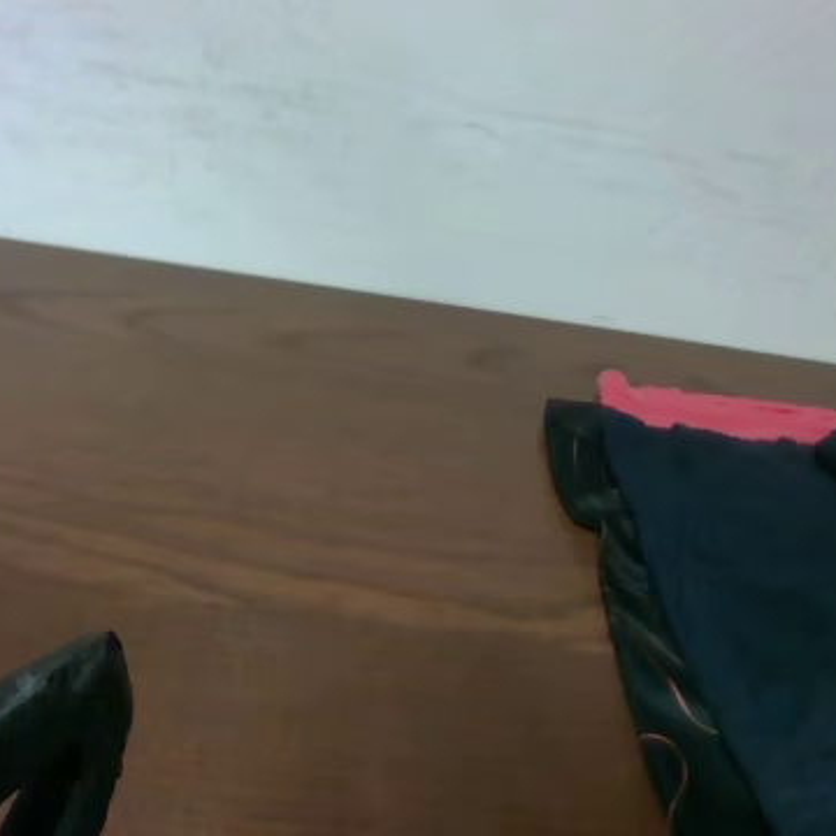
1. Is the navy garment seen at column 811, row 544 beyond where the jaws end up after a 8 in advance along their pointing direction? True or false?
true
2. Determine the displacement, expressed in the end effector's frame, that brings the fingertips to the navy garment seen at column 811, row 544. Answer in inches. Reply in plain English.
Move the gripper 6.3 in right, 5.7 in down and 9.7 in forward.
